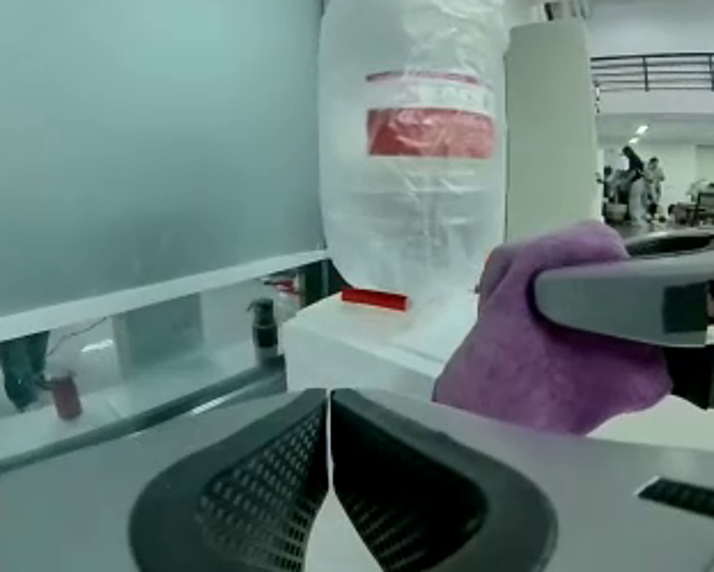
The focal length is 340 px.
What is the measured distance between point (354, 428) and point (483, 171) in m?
0.384

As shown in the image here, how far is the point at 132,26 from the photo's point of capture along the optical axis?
52.3 centimetres

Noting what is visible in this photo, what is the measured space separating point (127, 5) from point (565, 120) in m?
1.760

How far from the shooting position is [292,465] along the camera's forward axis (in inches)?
3.59

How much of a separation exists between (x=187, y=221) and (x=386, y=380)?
61.7 cm

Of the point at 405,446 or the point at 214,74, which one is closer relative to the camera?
the point at 405,446

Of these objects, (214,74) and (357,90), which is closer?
(357,90)

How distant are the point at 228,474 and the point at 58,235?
29.00 inches

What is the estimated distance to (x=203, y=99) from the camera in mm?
710

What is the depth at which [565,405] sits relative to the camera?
0.522ft

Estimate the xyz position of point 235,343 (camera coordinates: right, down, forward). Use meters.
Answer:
(-0.452, 0.226, 1.265)

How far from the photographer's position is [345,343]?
1.455 ft

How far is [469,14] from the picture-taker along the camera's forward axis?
0.322m

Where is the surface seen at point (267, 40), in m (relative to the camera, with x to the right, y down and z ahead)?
(-0.246, -0.693, 0.805)

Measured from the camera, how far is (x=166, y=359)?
112.8 centimetres

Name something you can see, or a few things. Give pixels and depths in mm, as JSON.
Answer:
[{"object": "bottle", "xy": [414, 166], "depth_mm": 369}]

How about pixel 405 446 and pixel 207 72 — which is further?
pixel 207 72

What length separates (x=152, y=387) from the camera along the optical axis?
3.170ft
